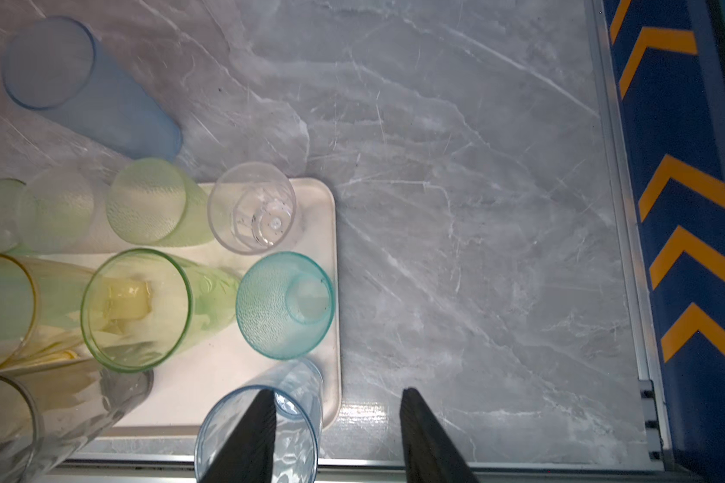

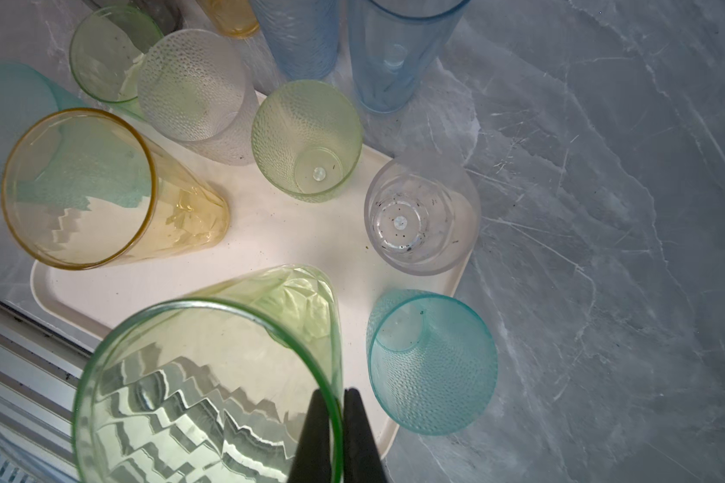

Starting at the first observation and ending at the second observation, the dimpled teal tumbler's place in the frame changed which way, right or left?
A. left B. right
B.
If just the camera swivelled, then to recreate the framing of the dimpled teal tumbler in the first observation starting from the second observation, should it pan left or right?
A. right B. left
A.
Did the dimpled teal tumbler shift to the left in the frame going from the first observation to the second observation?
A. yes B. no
B.
